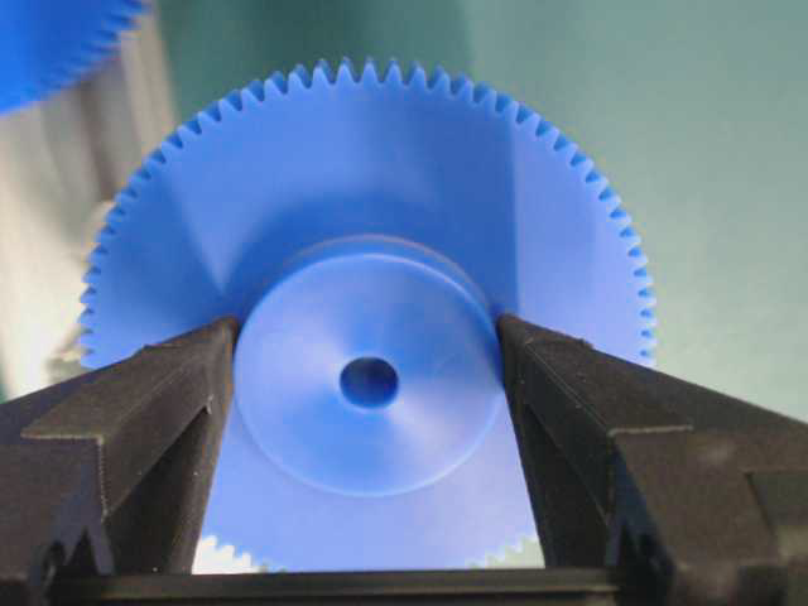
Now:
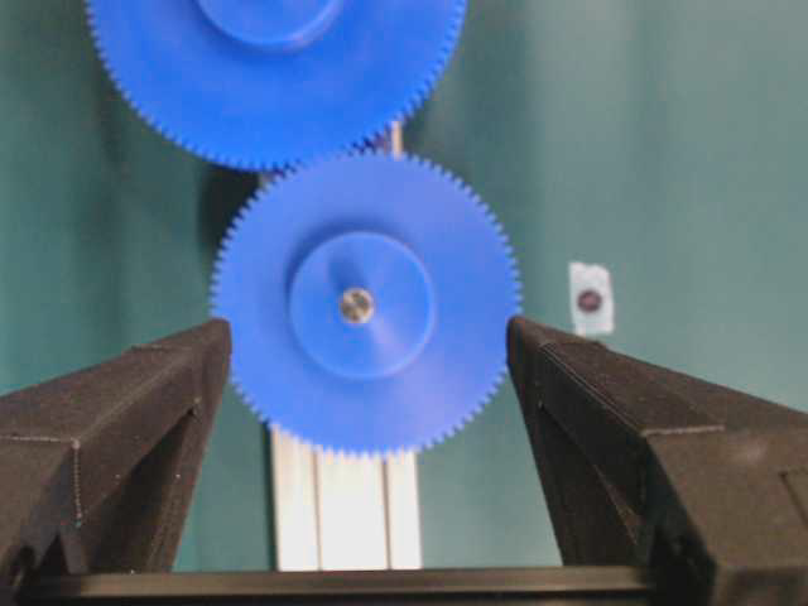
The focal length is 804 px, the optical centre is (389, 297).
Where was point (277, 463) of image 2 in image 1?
hidden
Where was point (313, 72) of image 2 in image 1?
out of view
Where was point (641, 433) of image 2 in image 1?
on the gripper
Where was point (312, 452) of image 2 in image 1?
hidden
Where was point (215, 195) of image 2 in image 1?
out of view
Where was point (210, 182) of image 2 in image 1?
out of view
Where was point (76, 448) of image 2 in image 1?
on the gripper
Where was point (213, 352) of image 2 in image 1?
on the gripper
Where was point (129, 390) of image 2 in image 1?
on the gripper
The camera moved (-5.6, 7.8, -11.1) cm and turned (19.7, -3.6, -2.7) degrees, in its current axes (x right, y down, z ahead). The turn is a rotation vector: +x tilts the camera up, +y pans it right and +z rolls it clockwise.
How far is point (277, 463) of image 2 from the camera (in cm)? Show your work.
Match in image 1: hidden, so can't triangulate
Depth ~ 35.8 cm
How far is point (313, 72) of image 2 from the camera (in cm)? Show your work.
Match in image 1: out of view, so can't triangulate
Depth ~ 32.0 cm
